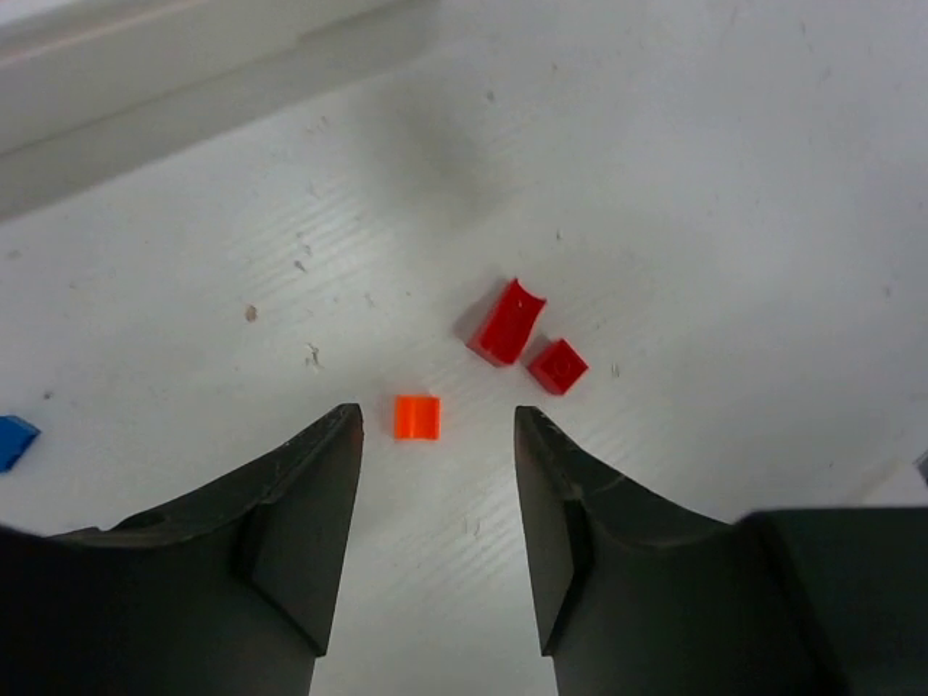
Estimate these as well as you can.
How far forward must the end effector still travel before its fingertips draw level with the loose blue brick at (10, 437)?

Counting only the direction the gripper points, the loose blue brick at (10, 437) is ahead of the jaw tips by 12 millimeters.

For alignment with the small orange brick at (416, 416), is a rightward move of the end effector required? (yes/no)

No.

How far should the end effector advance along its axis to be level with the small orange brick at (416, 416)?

The along-axis distance from the fingertips to the small orange brick at (416, 416) works out to 33 millimeters.

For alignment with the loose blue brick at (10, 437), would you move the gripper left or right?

From the hand's current position, the loose blue brick at (10, 437) is to the left.

